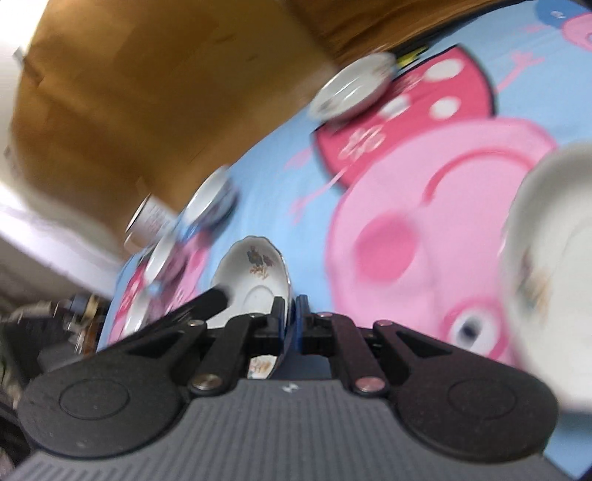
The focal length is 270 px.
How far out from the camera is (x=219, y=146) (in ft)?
1.691

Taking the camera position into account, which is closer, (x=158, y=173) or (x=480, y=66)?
(x=480, y=66)

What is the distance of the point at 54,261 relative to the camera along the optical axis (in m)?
0.676

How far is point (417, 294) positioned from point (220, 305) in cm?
12.7

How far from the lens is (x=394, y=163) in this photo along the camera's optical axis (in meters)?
0.195

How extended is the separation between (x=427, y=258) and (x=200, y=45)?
1.498 feet

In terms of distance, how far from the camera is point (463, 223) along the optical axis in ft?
0.441

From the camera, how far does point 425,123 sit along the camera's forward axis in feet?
0.620

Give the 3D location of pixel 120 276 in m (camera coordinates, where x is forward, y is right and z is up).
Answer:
(0.745, -0.521, -0.122)

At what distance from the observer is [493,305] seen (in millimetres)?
104

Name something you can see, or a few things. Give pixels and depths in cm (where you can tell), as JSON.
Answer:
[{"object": "flowered saucer", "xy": [255, 278], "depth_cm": 18.6}, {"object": "white dish", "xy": [548, 266]}]

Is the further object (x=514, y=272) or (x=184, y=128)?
(x=184, y=128)

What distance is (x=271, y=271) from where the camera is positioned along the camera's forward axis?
0.177 meters

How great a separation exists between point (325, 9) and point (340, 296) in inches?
15.77

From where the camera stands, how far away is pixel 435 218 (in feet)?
0.491

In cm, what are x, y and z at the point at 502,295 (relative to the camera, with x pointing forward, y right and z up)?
(10.2, 10.5, -2.9)

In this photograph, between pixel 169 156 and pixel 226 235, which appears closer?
pixel 226 235
